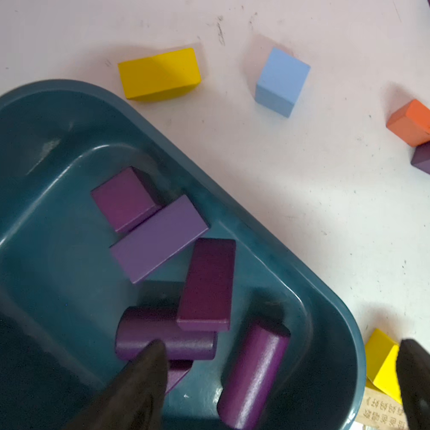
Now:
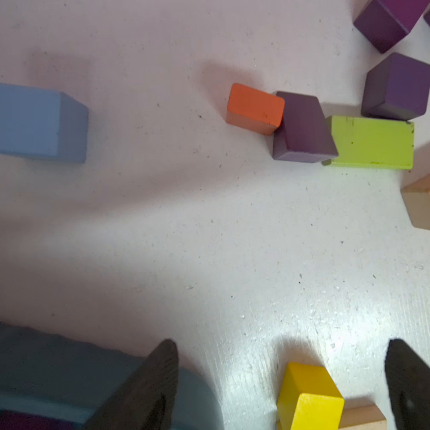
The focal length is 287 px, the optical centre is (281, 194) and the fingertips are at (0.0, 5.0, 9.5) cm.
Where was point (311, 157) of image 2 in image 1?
out of view
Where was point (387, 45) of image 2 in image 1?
out of view
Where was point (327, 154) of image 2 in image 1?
out of view
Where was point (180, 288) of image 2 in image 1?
[318, 231]
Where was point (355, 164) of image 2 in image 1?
out of view
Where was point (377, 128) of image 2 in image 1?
out of view
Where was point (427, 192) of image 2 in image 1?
out of view
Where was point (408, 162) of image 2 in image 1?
out of view
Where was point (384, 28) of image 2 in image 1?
out of view
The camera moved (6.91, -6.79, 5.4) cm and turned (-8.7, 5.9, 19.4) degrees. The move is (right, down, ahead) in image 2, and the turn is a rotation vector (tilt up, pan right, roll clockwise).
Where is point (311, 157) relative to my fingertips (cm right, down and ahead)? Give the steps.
Same point in image 1: out of view, so can't triangulate
Depth ≈ 16.0 cm
Right of the camera ≈ 1.7 cm
Down from the camera ≈ -1.9 cm
From the fingertips = (right, down, depth) - fingertips = (1.7, -1.9, 16.0) - (0.0, 5.0, 9.5) = (1.7, -6.9, 6.5) cm
Would closing now pinch that exact spot? no
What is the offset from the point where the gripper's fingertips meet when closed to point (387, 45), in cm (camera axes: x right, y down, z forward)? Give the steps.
Same point in image 1: out of view, so can't triangulate
Depth ≈ 19.4 cm
Right of the camera ≈ 7.2 cm
Down from the camera ≈ -9.4 cm
From the fingertips = (right, down, depth) - fingertips = (7.2, -9.4, 19.4) - (0.0, 5.0, 9.5) = (7.2, -14.4, 9.9) cm
Would closing now pinch that exact spot? no
